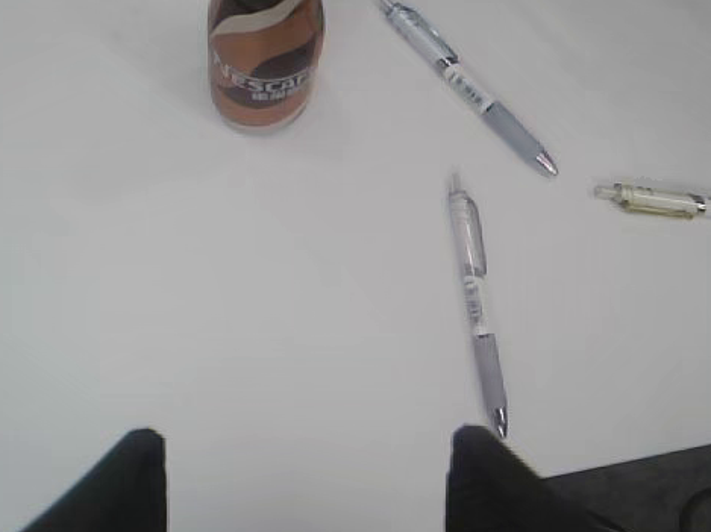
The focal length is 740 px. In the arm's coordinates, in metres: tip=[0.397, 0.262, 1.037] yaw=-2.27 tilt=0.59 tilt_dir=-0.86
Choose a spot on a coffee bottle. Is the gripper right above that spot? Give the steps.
Coffee bottle: at (266, 21)
Going straight down, the gripper lands at: (243, 455)
Error right in the image: about 0.001 m
Error up in the image: about 0.187 m
Image right, in the arm's axes = (cos(yaw), sin(yaw)) = (cos(-2.27), sin(-2.27)) = (-0.644, -0.765)
Image up, in the arm's axes = (-sin(yaw), cos(yaw)) = (0.765, -0.644)
Move = error right * image right + error up * image up = 0.001 * (-0.644, -0.765) + 0.187 * (0.765, -0.644) = (0.142, -0.121) m
Goal = tip + move = (0.397, 0.262) + (0.142, -0.121) = (0.539, 0.141) m
Length of the move = sqrt(0.142^2 + (-0.121)^2) = 0.187 m
Lined up (within 0.02 m)? 0.187 >= 0.02, so no
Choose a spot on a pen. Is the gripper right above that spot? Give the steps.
Pen: at (407, 20)
Going straight down, the gripper lands at: (243, 455)
Error right in the image: about 0.090 m
Error up in the image: about 0.253 m
Image right, in the arm's axes = (cos(yaw), sin(yaw)) = (cos(-2.27), sin(-2.27)) = (-0.644, -0.765)
Image up, in the arm's axes = (-sin(yaw), cos(yaw)) = (0.765, -0.644)
Move = error right * image right + error up * image up = 0.090 * (-0.644, -0.765) + 0.253 * (0.765, -0.644) = (0.136, -0.232) m
Goal = tip + move = (0.397, 0.262) + (0.136, -0.232) = (0.533, 0.030) m
Length of the move = sqrt(0.136^2 + (-0.232)^2) = 0.269 m
Lined up (within 0.02 m)? 0.269 >= 0.02, so no
